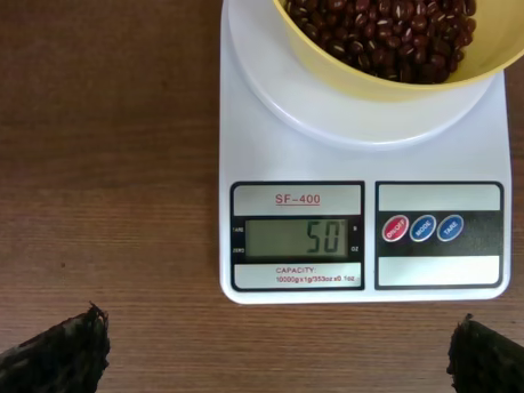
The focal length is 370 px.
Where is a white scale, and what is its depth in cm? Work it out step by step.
Position in the image: (246, 114)
Endpoints: (219, 151), (508, 151)
Size in pixels = 508 - 219 = 289 px
Actual size: about 15.2 cm
Distance from the camera = focal length * actual size / size in pixels = 370 * 15.2 / 289 = 19.5 cm
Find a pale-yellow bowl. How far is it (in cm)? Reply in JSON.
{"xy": [411, 89], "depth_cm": 13.2}
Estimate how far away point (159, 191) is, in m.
0.207
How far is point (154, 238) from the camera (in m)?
0.205
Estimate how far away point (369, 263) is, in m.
0.192
